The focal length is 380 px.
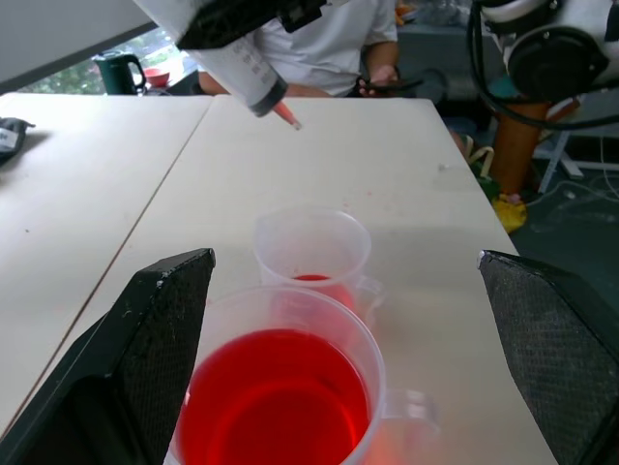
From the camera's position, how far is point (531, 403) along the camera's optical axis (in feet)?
0.257

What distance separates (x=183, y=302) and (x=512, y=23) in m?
0.285

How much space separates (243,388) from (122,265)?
19.3 cm

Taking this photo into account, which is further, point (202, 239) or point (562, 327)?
point (202, 239)

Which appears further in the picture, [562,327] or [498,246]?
[498,246]

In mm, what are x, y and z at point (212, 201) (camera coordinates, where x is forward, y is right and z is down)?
(412, -104, -39)

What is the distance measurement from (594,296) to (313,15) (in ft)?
0.695

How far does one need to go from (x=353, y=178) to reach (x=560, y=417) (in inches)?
15.60

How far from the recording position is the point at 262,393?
0.681 ft

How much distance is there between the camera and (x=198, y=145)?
1.685 feet

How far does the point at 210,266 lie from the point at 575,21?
0.282 meters

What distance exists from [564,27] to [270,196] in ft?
0.947

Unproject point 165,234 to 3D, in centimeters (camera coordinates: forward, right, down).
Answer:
(36.6, -13.8, -0.2)

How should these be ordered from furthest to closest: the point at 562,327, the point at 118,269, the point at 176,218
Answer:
the point at 176,218, the point at 118,269, the point at 562,327

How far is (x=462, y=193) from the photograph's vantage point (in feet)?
1.425

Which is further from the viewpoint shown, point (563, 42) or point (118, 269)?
point (118, 269)

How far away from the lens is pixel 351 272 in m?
0.223

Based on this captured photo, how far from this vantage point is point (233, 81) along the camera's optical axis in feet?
0.727

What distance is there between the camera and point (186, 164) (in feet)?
1.561

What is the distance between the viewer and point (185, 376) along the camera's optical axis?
8.0 centimetres

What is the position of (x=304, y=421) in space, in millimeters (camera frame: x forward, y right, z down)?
(204, -3, 99)

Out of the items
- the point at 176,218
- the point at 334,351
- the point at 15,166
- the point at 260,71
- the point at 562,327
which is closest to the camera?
the point at 562,327

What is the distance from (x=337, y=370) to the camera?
196 millimetres
